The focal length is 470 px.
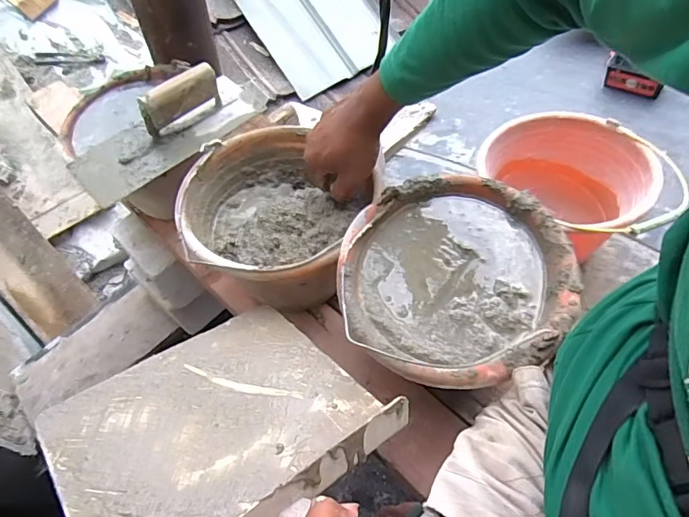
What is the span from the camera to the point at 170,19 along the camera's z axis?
721mm

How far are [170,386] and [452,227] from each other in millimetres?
348

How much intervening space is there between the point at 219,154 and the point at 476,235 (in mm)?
353

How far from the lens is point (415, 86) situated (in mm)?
452

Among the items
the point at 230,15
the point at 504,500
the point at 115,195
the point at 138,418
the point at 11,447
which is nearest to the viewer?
the point at 504,500

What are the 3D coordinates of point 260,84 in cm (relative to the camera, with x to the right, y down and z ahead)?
(-33.3, -68.9, 184.5)

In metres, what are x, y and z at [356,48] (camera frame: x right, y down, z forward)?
(0.050, -0.903, 2.006)

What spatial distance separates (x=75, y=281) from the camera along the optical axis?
4.796 feet

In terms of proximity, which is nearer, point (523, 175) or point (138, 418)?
point (138, 418)

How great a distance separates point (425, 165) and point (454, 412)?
73.7 centimetres

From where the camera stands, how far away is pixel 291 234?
564 mm

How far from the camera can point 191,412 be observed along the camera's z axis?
42.1cm

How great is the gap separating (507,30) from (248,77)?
1.629m

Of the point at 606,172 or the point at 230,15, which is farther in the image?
the point at 230,15

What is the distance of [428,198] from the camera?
561mm

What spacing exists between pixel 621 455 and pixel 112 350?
913 millimetres

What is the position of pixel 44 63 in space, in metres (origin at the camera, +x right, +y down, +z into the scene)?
(-1.048, -0.679, 1.629)

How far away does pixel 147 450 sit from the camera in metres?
0.389

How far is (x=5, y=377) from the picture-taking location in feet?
3.137

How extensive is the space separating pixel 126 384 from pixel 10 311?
117.4 cm

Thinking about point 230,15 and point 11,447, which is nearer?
point 11,447

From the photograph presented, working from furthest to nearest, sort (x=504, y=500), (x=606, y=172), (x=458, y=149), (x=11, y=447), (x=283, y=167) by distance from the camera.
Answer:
1. (x=458, y=149)
2. (x=606, y=172)
3. (x=11, y=447)
4. (x=283, y=167)
5. (x=504, y=500)

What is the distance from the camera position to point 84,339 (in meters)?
0.985
